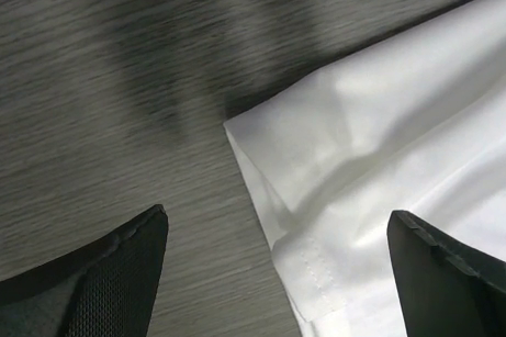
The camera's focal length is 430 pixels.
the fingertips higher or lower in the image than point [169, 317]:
Higher.
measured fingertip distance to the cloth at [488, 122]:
0.11 m.
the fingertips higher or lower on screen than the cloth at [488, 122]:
Lower.
